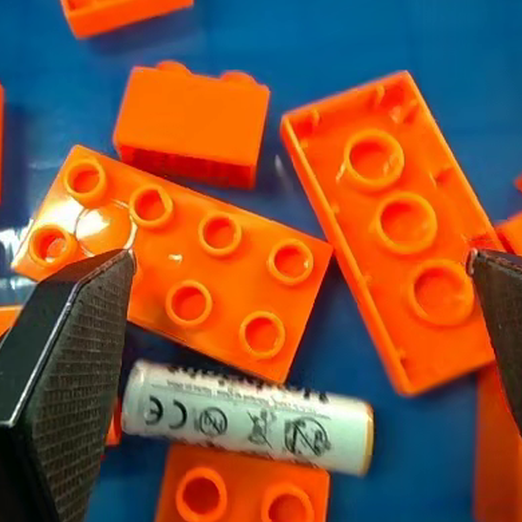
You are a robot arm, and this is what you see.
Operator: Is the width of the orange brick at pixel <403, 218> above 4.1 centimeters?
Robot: No.
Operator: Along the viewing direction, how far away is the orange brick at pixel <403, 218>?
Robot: 11.0 centimeters.
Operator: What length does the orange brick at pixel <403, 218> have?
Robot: 6.1 centimeters.
